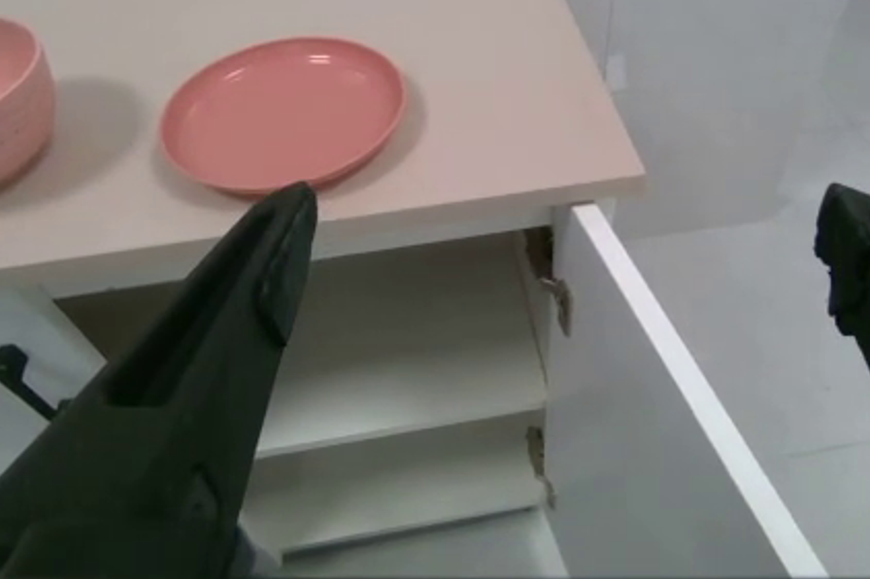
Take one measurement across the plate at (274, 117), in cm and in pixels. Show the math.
Actual span ≈ 16.8 cm
Edge pixels: (162, 135), (407, 97)
Span in the image = √((407 − 162)² + (135 − 97)²) = 248 px
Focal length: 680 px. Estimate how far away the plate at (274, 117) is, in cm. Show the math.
Depth = focal length × actual span / span in the image = 680 × 16.8 / 248 = 46.1 cm
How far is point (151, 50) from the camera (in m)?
0.556
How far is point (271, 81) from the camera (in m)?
0.513
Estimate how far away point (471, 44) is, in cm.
55.3
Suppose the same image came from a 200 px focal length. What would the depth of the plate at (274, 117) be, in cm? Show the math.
Depth = focal length × actual span / span in the image = 200 × 16.8 / 248 = 13.5 cm
